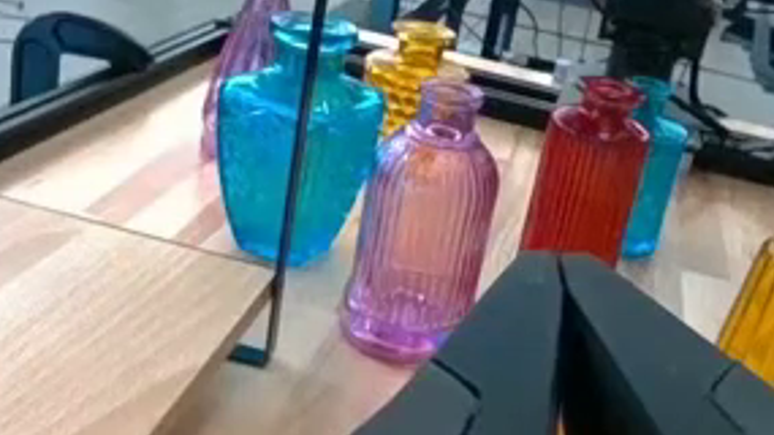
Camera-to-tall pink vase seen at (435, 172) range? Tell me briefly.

Maybe 39.1 centimeters.

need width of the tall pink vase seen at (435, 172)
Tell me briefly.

5.7 centimeters or so.

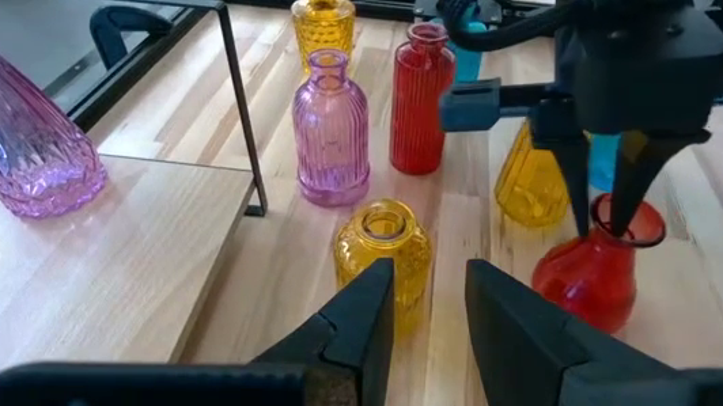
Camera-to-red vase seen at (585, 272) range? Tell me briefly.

Maybe 27.8 centimeters.

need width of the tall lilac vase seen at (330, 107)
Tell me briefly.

5.6 centimeters or so.

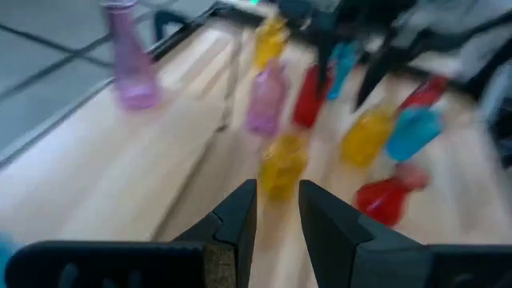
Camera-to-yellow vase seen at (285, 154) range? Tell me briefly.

Maybe 32.0 centimeters.

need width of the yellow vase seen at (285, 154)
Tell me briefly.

5.4 centimeters or so.

